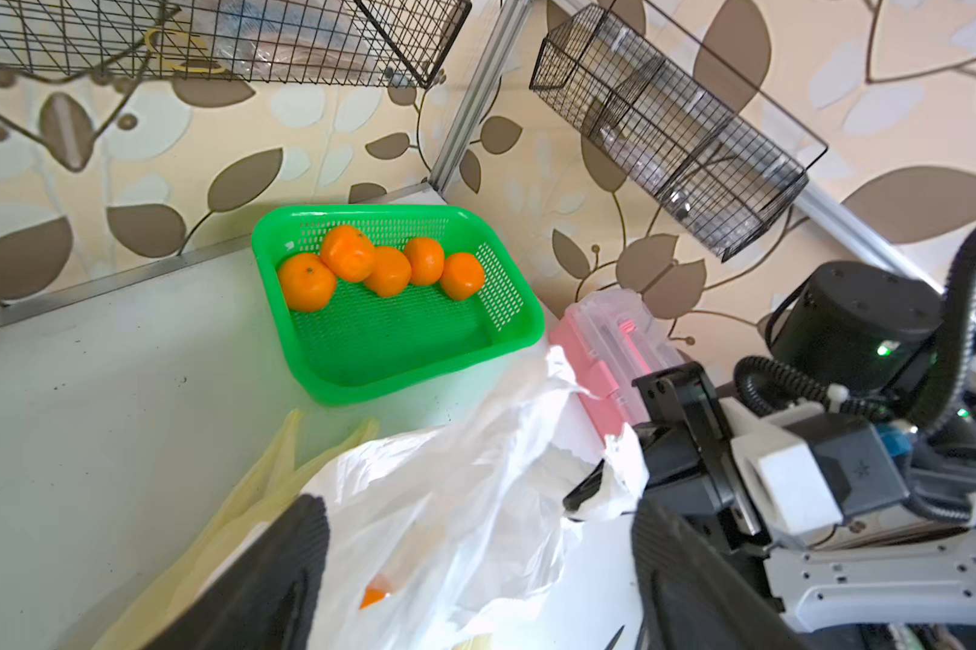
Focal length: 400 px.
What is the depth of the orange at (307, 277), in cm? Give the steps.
Real size ≈ 7.2 cm
Edges: (300, 254), (317, 310)
Size in pixels = √((317 − 300)² + (310 − 254)²) = 59 px
Distance = focal length × real size / size in pixels = 400 × 7.2 / 59 = 48.8 cm
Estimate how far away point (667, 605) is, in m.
0.081
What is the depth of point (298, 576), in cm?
8.1
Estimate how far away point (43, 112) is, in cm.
33.6
